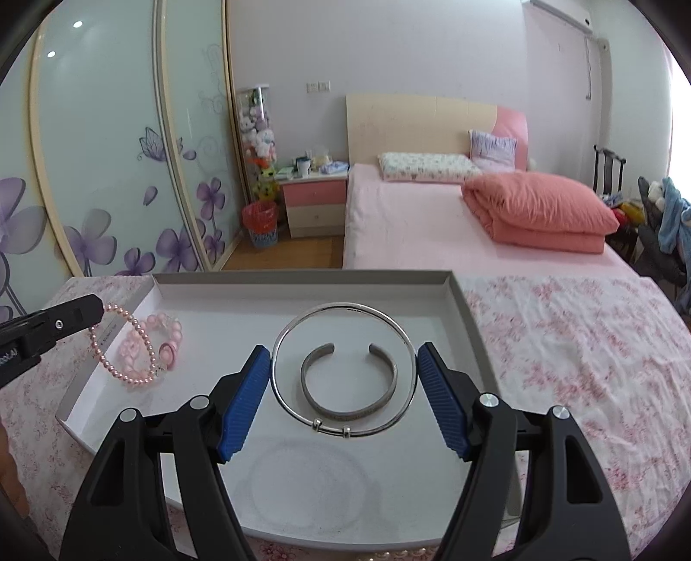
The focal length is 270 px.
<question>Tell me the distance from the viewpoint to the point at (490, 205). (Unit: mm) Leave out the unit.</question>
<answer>1012</answer>
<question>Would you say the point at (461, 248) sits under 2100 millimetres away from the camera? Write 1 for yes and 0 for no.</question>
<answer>1</answer>
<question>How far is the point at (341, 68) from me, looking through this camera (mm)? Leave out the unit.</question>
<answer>1494</answer>
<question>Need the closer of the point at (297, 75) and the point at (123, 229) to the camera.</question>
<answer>point at (123, 229)</answer>
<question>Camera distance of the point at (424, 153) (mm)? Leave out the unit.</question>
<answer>1775</answer>
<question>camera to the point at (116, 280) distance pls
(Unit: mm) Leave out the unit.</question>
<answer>312</answer>
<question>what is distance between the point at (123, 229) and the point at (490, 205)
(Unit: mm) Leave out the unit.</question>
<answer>1602</answer>
